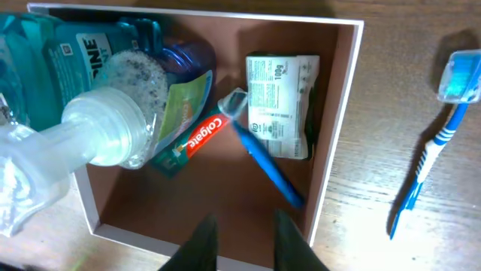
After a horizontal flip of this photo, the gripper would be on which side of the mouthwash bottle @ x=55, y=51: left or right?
left
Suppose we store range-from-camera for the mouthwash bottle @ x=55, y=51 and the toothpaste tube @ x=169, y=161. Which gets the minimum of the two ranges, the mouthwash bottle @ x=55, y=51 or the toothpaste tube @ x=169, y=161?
the mouthwash bottle
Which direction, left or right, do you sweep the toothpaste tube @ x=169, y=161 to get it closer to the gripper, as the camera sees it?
right
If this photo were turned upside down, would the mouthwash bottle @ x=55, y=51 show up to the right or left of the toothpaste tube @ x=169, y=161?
right
